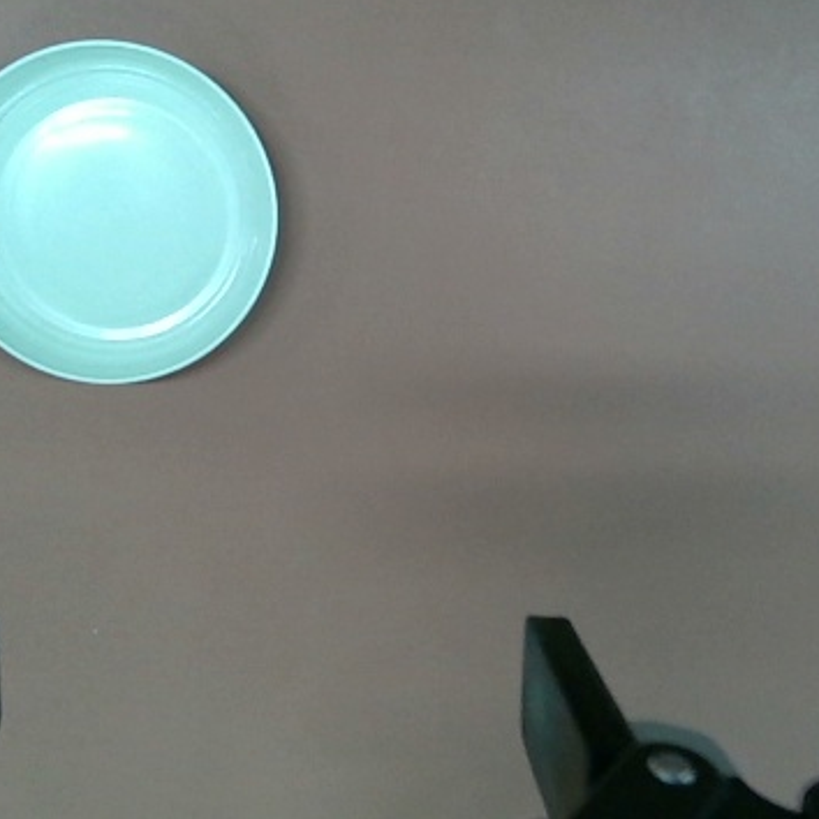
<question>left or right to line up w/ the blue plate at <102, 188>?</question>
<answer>Left</answer>
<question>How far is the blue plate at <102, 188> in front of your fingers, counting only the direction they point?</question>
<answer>Around 0.387 m</answer>
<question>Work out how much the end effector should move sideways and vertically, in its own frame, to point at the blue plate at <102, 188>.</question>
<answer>Left by 0.120 m, up by 0.088 m</answer>
